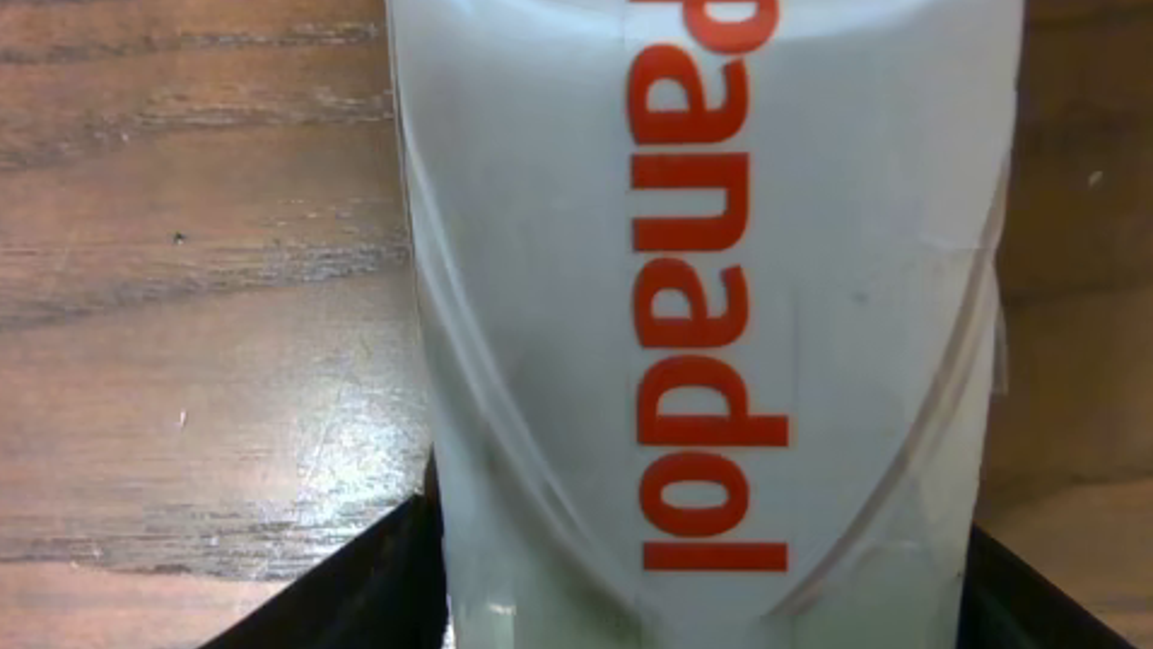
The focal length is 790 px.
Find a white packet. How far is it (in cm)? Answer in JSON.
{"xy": [707, 56], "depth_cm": 5.5}
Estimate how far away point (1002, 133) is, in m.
0.058
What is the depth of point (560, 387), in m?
0.060
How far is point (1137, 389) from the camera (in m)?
0.095
